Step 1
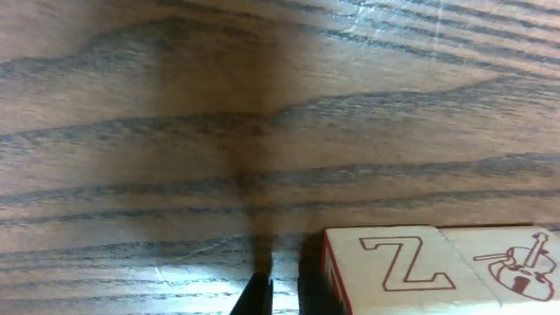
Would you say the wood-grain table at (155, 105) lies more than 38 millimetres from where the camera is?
Yep
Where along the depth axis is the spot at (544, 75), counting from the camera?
Around 79 millimetres
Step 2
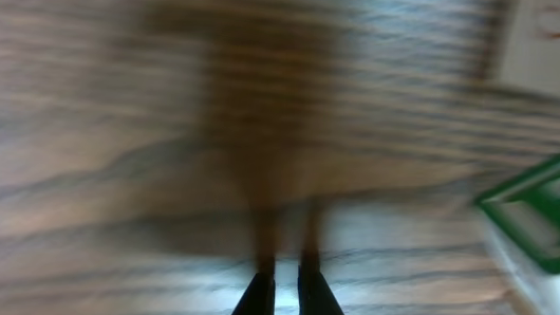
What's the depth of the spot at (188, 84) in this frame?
Around 76 millimetres
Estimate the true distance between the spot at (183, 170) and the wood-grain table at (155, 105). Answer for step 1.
Around 16 millimetres
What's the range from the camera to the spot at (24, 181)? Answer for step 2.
Around 86 millimetres
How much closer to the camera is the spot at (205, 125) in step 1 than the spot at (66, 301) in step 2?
22 millimetres
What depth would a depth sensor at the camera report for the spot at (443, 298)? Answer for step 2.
Around 95 millimetres
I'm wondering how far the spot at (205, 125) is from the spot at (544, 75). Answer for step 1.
Around 79 millimetres
